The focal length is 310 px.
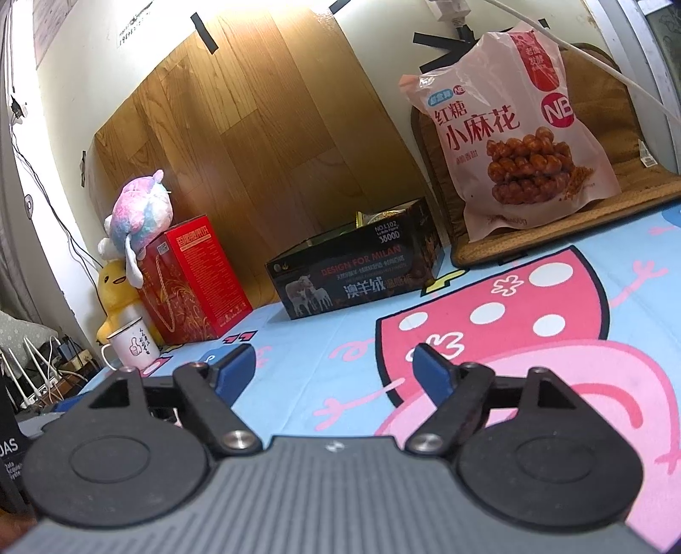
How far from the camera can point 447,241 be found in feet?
1.456

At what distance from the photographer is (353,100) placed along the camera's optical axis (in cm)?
40.2

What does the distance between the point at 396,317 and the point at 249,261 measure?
367 mm

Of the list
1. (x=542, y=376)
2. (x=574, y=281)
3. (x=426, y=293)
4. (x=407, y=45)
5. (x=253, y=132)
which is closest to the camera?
(x=542, y=376)

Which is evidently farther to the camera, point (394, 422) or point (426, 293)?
point (426, 293)

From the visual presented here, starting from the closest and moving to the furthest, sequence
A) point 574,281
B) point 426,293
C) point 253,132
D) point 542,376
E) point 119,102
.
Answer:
point 542,376 < point 574,281 < point 426,293 < point 253,132 < point 119,102

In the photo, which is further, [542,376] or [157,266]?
[157,266]

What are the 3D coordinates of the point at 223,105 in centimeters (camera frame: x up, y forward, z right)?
(29.1, 47.3, -18.9)

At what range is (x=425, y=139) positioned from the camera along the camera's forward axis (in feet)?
1.352

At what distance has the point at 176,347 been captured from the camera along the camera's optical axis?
55.3 cm

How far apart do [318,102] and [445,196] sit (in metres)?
0.231

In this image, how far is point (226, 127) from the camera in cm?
48.5

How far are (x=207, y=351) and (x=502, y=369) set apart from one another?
404mm

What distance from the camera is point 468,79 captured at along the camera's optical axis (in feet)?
1.012

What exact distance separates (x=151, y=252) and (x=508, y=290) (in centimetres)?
53.1

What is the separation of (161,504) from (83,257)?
1.024 metres

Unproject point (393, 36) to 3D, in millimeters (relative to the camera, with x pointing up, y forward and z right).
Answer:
(351, 369, 91)

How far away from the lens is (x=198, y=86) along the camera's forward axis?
18.64 inches

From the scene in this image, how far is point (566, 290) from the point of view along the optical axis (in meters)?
0.189

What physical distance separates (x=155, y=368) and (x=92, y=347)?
448mm

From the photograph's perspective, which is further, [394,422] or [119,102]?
[119,102]

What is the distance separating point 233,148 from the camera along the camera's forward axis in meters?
0.497

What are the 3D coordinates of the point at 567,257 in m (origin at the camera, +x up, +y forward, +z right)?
(0.014, 0.226, 0.209)
